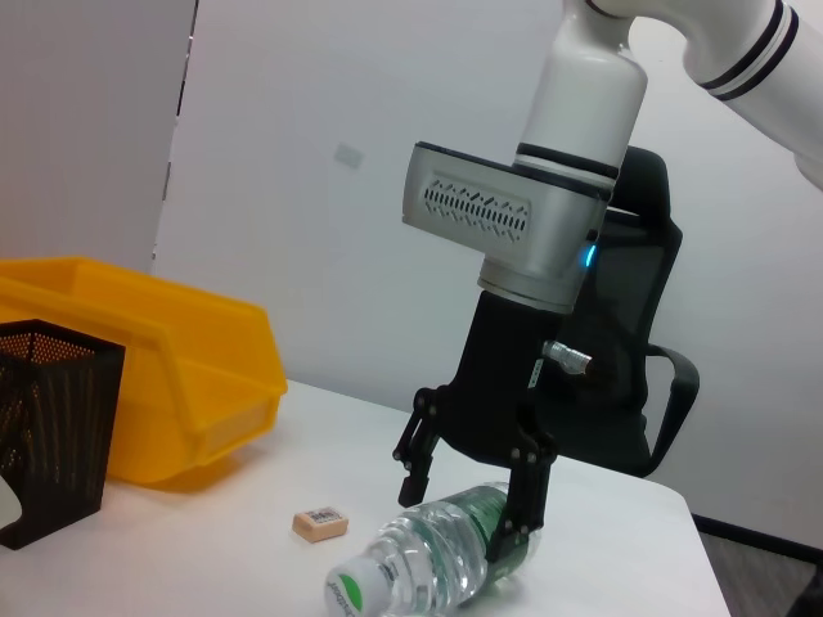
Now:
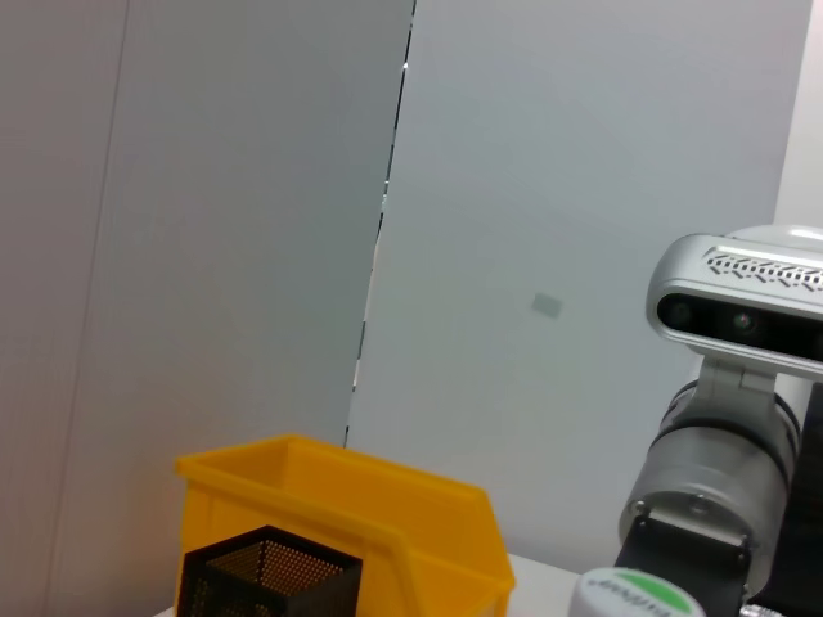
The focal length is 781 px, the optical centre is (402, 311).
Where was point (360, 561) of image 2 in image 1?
[123, 348]
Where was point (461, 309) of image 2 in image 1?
[267, 155]
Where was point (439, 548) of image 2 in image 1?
[220, 361]
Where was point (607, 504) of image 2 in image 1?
[393, 343]
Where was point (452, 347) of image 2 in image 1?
[257, 193]
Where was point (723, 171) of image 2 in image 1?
[513, 38]
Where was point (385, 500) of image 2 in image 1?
[170, 318]
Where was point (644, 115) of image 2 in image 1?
out of view
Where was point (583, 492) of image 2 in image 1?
[373, 332]
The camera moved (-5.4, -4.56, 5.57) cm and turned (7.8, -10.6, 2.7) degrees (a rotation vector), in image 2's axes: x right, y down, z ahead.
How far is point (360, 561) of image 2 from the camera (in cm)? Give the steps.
In image 1: (123, 348)
Lens distortion: small
With the camera's turn undone = (123, 348) rotated by (-7.8, 10.6, -2.7) degrees = (279, 461)
Parallax in y = 461 - 561 = -100 px
Pixels from centre = 461 - 311 = 150 px
Depth = (focal length × move down - pixels from centre × move ahead) / parallax = (781 × (-4.56) - 150 × 5.57) / (-100) = (-3561.36 - 835.5) / (-100) = -4396.86 / (-100) = 44.0 cm
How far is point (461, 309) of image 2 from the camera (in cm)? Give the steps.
In image 1: (267, 155)
Lens distortion: small
With the camera's turn undone = (267, 155) rotated by (-7.8, 10.6, -2.7) degrees = (410, 268)
Parallax in x = 410 - 461 = -51 px
Pixels from centre = 410 - 402 = 8 px
Depth = (focal length × move right - pixels from centre × move ahead) / parallax = (781 × (-5.4) - 8 × 5.57) / (-51) = (-4217.4 - 44.56) / (-51) = -4261.96 / (-51) = 83.6 cm
